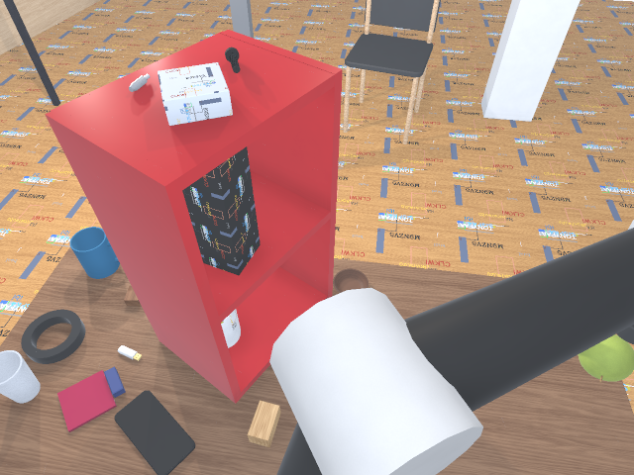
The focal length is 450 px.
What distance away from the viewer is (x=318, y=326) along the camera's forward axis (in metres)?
0.26

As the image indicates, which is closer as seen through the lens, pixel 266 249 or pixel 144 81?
pixel 144 81

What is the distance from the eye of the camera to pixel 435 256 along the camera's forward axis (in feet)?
6.91

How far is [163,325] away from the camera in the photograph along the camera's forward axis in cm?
80.0

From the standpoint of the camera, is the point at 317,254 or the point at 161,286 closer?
the point at 161,286

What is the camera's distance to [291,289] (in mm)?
979

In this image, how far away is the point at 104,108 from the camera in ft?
1.76

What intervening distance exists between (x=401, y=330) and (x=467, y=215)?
7.092 ft

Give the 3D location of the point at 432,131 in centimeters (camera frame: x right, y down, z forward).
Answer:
(72.8, -67.2, 281.5)

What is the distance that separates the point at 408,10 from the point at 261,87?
7.682ft

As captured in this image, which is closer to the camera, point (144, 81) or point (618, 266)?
point (618, 266)

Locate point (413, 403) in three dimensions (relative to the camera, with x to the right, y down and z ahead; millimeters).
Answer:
(49, 85, 227)

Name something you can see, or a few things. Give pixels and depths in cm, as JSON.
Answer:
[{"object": "mug", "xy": [97, 257], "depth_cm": 97.6}, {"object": "tile", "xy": [86, 401], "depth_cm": 82.0}, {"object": "box", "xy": [194, 93], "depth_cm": 49.9}]

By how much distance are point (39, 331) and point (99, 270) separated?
16.7 cm

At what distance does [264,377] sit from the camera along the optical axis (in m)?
0.86

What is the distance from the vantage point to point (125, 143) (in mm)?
488

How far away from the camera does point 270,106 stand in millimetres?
541

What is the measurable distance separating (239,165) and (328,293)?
45.3cm
